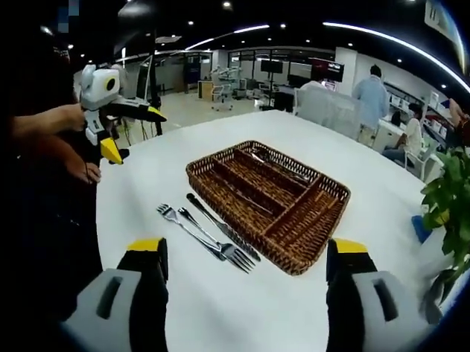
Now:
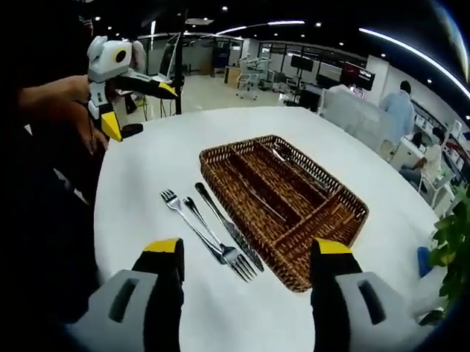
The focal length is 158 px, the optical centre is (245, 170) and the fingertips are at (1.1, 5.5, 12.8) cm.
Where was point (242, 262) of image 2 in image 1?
[239, 255]
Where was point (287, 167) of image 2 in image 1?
[266, 167]
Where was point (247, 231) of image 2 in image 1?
[239, 227]
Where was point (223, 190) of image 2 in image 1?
[211, 196]
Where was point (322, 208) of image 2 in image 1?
[304, 196]
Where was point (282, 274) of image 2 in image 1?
[278, 260]
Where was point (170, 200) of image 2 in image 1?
[166, 212]
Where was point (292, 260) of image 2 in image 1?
[285, 247]
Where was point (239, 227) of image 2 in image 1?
[231, 225]
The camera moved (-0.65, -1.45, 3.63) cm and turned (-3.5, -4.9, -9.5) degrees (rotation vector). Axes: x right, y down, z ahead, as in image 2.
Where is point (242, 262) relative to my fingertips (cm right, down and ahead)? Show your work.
Same point in image 1: (239, 255)
Lens distortion: too large to triangulate
Depth ≈ 22.5 cm
Right of the camera ≈ -0.5 cm
Down from the camera ≈ 14.9 cm
Offset = (right, down, depth) - fingertips = (-0.5, 14.9, 22.5) - (1.1, 5.5, 12.8) = (-1.6, 9.4, 9.7) cm
Between the fingers? no
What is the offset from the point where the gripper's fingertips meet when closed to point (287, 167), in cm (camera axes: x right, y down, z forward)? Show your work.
Same point in image 1: (266, 167)
Lens distortion: small
Corrected for the turn = (266, 167) rotated by (3.5, 4.9, 9.5) degrees = (281, 162)
Disparity in x = 281 - 287 = -6 px, too small to triangulate
Depth ≈ 36.9 cm
Right of the camera ≈ 10.1 cm
Down from the camera ≈ -0.6 cm
Offset = (right, down, depth) - fingertips = (10.1, -0.6, 36.9) - (1.1, 5.5, 12.8) = (9.0, -6.1, 24.1) cm
Between the fingers? no
